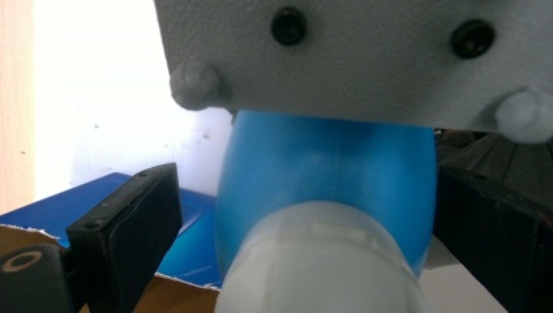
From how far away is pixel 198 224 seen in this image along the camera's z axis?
307 mm

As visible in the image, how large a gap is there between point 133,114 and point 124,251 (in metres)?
0.350

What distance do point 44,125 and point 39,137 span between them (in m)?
0.021

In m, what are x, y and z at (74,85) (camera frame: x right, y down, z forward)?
(-0.268, -0.095, 0.372)

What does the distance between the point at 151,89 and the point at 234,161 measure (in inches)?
12.78

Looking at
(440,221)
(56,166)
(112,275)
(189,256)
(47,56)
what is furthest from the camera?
(56,166)

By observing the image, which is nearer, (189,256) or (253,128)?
(253,128)

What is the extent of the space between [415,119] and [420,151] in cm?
2.6

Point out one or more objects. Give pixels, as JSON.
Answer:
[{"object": "white cap", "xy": [320, 260]}]

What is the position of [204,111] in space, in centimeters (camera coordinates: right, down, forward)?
(-9.2, -5.8, 35.9)

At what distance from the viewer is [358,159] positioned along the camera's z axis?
71 mm

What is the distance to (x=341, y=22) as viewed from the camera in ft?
0.150

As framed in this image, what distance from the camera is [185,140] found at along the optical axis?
14.62 inches

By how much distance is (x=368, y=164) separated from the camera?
0.234 feet

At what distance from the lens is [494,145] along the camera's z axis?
45.7 centimetres

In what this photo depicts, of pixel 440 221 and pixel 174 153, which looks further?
pixel 174 153

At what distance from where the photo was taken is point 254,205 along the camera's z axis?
7.6 cm

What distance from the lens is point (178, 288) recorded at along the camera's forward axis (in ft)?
1.097
